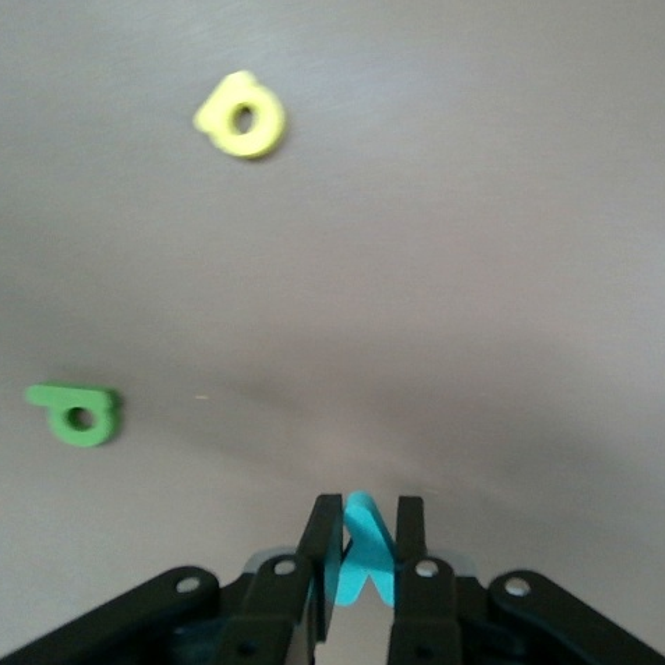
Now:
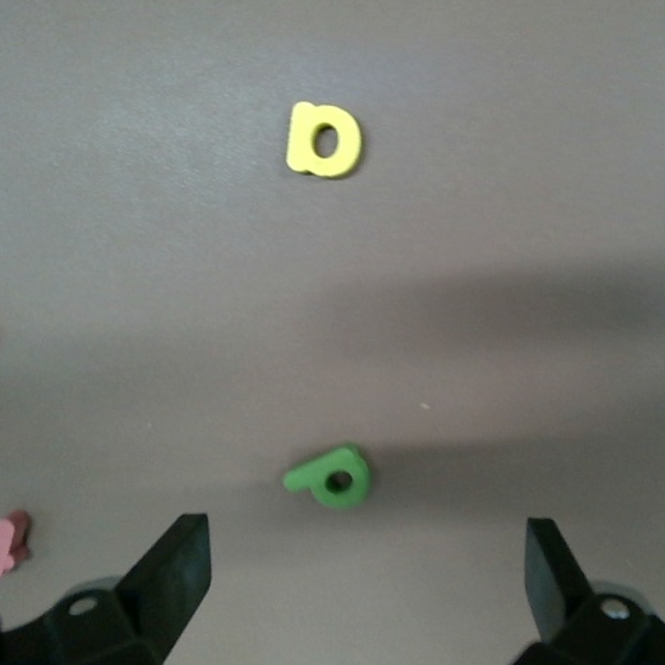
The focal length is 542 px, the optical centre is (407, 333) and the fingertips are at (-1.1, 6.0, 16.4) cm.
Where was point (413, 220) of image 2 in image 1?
[282, 234]
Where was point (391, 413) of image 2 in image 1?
[166, 385]
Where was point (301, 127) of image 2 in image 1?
[225, 98]
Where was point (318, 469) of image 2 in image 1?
[66, 398]
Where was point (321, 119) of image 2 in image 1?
[249, 99]
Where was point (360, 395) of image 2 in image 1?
[148, 354]
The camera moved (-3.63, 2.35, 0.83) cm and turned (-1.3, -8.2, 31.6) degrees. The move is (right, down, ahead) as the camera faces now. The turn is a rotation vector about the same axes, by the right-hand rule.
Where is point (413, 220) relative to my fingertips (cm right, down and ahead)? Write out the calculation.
In image 1: (282, 234)
Lens distortion: small
Without the rotation = (282, 234) rotated by (1.3, 8.2, -31.6) degrees = (322, 283)
Parallax in x = 322 − 413 = -91 px
Pixels from centre = 322 − 407 = -85 px
Depth = (focal length × move right − pixels from centre × move ahead) ÷ parallax = (542 × (-3.63) − (-85) × 0.83) ÷ (-91) = (-1967.46 − (-70.55)) ÷ (-91) = -1896.91 ÷ (-91) = 20.8 cm
Right of the camera = (x − centre x) × depth ÷ focal length = (413 − 407) × 20.8 ÷ 542 = 0.2 cm
Down from the camera = (y − centre y) × depth ÷ focal length = (220 − 333) × 20.8 ÷ 542 = -4.3 cm
Offset = (right, down, depth) − fingertips = (0.2, -4.3, 20.8) − (-1.1, 6.0, 16.4) = (1.3, -10.3, 4.4) cm
Between the fingers? no
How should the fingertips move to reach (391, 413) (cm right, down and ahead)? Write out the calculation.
In image 1: (166, 385)
Lens distortion: small
Without the rotation = (166, 385) rotated by (1.3, 8.2, -31.6) degrees = (307, 464)
Parallax in x = 307 − 391 = -84 px
Pixels from centre = 307 − 407 = -100 px
Depth = (focal length × move right − pixels from centre × move ahead) ÷ parallax = (542 × (-3.63) − (-100) × 0.83) ÷ (-84) = (-1967.46 − (-83)) ÷ (-84) = -1884.46 ÷ (-84) = 22.4 cm
Right of the camera = (x − centre x) × depth ÷ focal length = (391 − 407) × 22.4 ÷ 542 = -0.7 cm
Down from the camera = (y − centre y) × depth ÷ focal length = (413 − 333) × 22.4 ÷ 542 = 3.3 cm
Offset = (right, down, depth) − fingertips = (-0.7, 3.3, 22.4) − (-1.1, 6.0, 16.4) = (0.4, -2.7, 6.0) cm
Between the fingers? no
